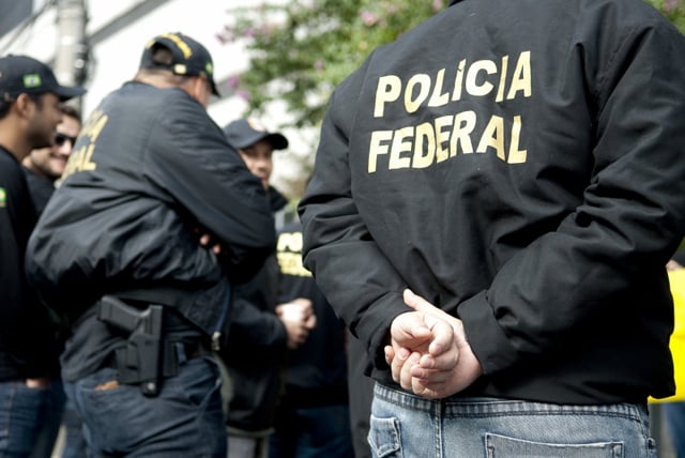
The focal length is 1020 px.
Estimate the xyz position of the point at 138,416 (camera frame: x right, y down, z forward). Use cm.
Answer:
(-71, 66, 357)

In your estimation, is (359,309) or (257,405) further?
(257,405)

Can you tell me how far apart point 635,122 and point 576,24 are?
27cm

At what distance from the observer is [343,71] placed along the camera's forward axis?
26.2 ft

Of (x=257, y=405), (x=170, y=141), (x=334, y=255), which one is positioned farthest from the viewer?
(x=257, y=405)

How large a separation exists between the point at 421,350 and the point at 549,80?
589mm

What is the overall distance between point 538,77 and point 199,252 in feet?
6.53

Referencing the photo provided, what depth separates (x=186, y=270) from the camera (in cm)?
368

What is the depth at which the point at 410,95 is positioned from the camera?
2266mm

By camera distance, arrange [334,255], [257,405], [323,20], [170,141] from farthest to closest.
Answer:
[323,20] → [257,405] → [170,141] → [334,255]

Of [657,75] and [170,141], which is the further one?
[170,141]

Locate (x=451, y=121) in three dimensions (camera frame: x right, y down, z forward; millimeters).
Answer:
(229, -227, 2152)

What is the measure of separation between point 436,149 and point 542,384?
547 mm

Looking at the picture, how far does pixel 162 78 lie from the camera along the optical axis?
4.17 metres

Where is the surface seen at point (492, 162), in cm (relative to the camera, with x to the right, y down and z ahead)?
(30, -13, 206)

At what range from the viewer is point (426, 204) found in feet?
7.06

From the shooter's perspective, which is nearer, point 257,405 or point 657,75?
point 657,75

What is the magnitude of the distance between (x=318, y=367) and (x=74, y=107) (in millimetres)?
3103

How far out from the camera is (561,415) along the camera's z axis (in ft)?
6.38

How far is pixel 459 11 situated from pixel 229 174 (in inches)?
67.2

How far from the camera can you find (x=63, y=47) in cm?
841

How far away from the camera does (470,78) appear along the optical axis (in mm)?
2158

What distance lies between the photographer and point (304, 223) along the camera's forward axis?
7.86 ft
